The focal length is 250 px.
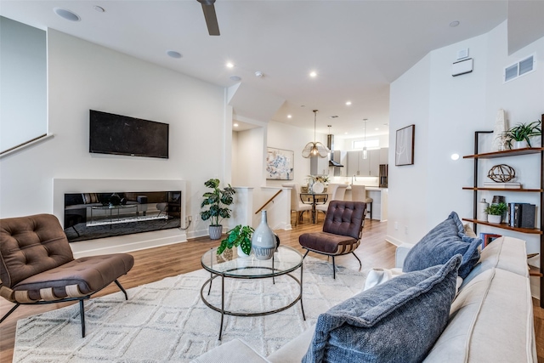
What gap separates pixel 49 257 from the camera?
2121 millimetres

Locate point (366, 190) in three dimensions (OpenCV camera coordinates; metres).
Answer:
(2.87, 0.26, 7.58)

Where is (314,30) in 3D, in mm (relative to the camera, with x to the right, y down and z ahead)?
(516, -1854, 3068)

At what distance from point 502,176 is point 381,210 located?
459 centimetres

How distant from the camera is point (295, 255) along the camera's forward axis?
2408 mm

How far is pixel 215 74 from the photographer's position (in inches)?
175

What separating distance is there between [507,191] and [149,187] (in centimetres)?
472

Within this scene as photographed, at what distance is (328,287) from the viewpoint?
2.62 m

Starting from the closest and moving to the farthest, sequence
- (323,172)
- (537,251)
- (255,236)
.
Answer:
(255,236), (537,251), (323,172)

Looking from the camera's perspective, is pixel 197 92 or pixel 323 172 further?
pixel 323 172

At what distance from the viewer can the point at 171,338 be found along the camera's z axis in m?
1.78

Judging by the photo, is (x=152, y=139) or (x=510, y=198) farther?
(x=152, y=139)

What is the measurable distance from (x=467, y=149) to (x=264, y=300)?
3.19 m

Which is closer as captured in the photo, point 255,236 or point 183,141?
point 255,236

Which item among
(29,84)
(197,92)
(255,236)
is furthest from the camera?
(197,92)

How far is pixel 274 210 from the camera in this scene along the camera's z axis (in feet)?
19.3

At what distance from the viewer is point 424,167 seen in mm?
3721

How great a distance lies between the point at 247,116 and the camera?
5672 millimetres

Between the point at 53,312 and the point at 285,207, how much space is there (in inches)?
166

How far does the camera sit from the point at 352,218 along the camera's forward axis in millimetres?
3322

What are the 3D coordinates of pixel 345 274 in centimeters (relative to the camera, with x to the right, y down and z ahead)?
(88, 111, 301)

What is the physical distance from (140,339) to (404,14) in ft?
12.8

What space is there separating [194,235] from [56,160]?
2377mm
